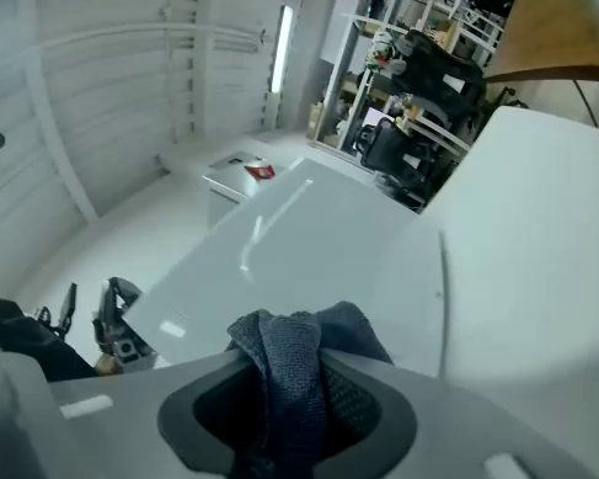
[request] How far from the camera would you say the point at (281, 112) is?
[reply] About 2939 millimetres
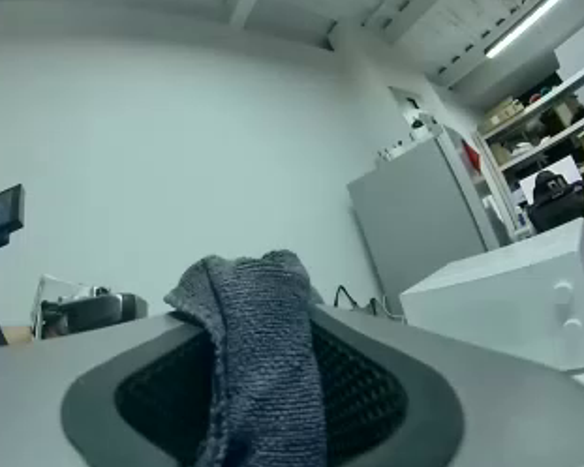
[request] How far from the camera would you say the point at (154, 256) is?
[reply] About 889 millimetres
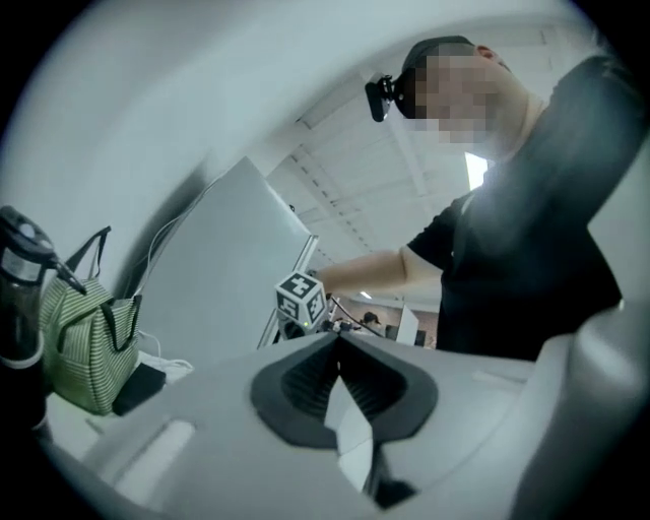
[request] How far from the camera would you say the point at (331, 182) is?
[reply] About 1996 millimetres
